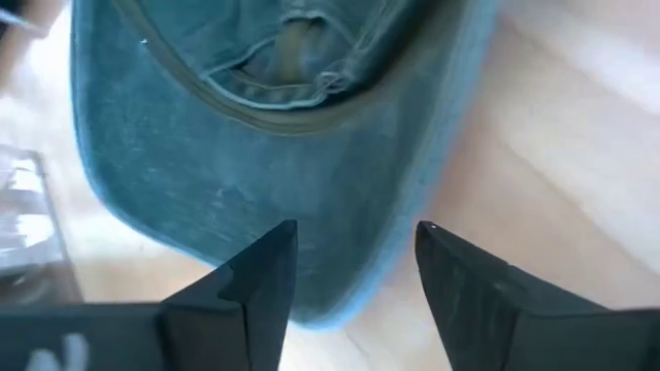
In the gripper's forward direction, the gap from the tips to the bluish denim cloth near (200, 178) measures 49mm.
To line up with the bluish denim cloth near (200, 178), the gripper must shift left.
Measured in the wrist cam image, the bluish denim cloth near (200, 178)'s vertical distance from the end effector's aim line is 4mm up.
